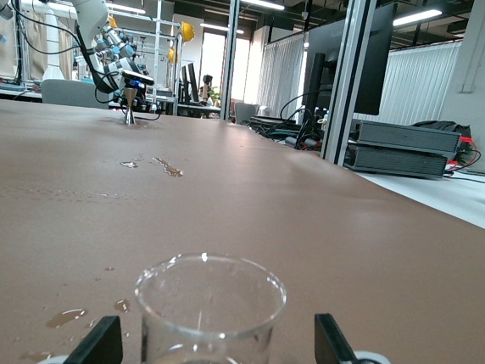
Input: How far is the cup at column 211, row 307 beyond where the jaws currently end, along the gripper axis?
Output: Around 1.4 in to go.
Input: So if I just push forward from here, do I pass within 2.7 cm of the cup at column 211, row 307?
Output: yes
